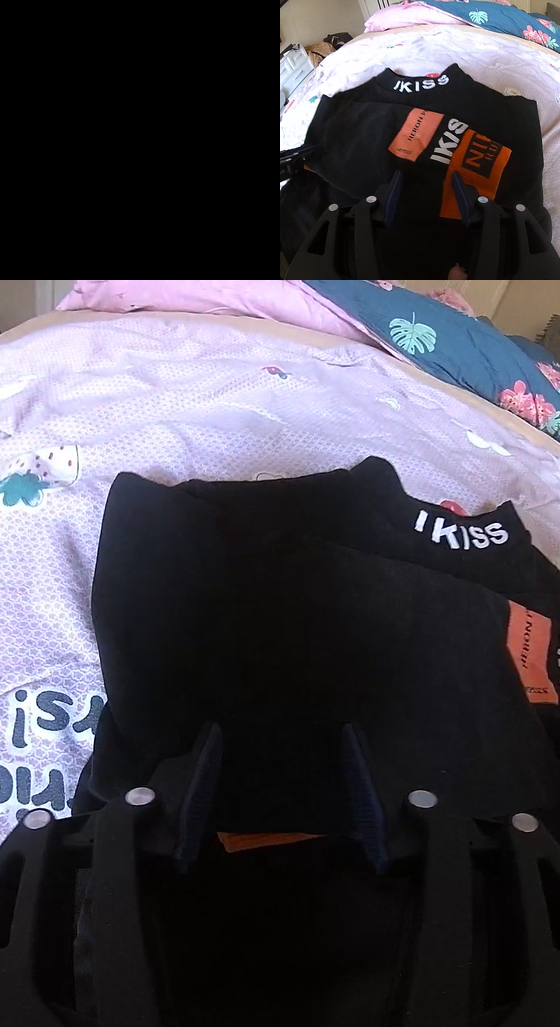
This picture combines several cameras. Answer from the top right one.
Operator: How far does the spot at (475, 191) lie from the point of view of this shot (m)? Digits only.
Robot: 0.084
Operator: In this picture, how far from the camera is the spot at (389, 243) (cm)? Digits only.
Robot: 9.3
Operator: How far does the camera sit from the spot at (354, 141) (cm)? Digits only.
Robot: 16.5
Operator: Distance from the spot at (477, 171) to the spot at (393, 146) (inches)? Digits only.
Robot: 3.6
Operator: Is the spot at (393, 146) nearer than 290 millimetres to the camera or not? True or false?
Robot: True
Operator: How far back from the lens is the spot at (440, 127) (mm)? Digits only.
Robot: 143
